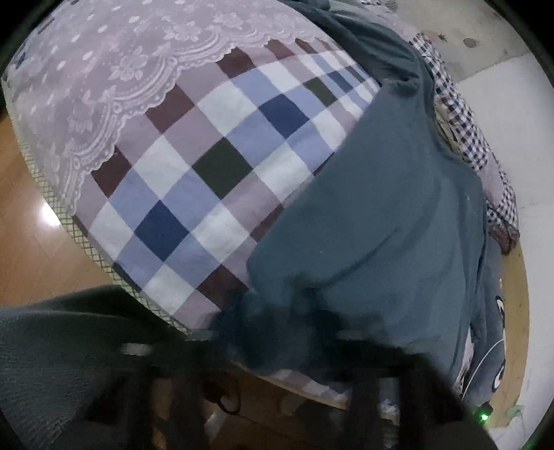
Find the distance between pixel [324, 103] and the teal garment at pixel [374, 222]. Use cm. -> 10.5
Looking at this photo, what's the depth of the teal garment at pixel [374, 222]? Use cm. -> 14.3
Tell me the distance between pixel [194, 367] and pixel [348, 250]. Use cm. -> 11.0
